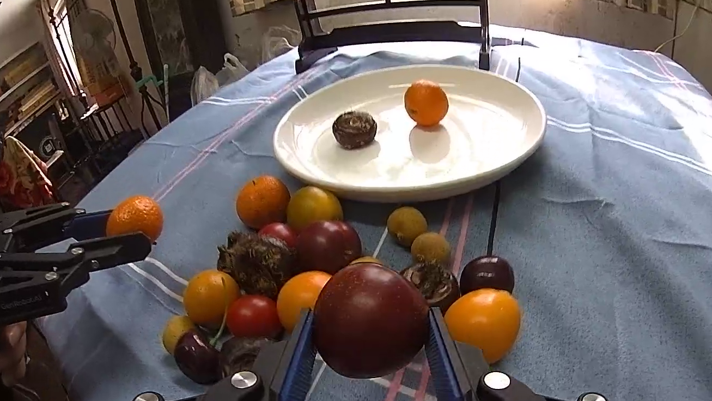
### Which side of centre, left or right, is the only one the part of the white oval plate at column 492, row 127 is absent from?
left

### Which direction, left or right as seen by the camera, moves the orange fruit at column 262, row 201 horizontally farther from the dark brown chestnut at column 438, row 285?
left

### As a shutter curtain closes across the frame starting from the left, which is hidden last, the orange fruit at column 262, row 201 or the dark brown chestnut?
the dark brown chestnut

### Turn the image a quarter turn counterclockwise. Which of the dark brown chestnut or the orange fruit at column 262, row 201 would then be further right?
the dark brown chestnut

